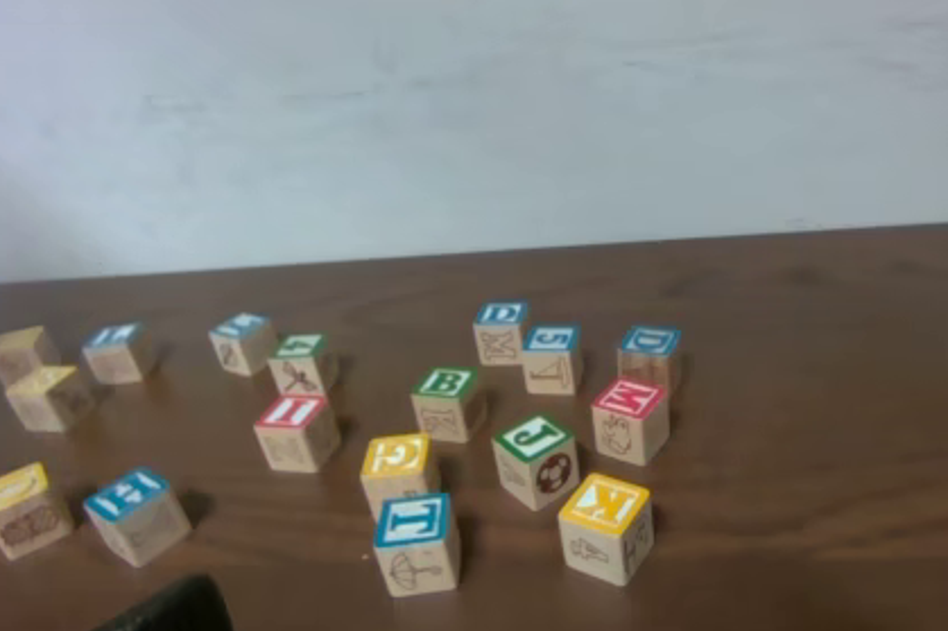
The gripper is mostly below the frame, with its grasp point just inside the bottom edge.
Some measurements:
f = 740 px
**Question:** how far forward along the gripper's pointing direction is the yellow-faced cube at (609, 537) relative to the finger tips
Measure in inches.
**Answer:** Around 6.6 in to go.

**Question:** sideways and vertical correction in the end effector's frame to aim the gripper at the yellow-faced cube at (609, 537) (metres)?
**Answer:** The sideways and vertical offset from the gripper's axis to the yellow-faced cube at (609, 537) is 0.011 m to the right and 0.119 m down.

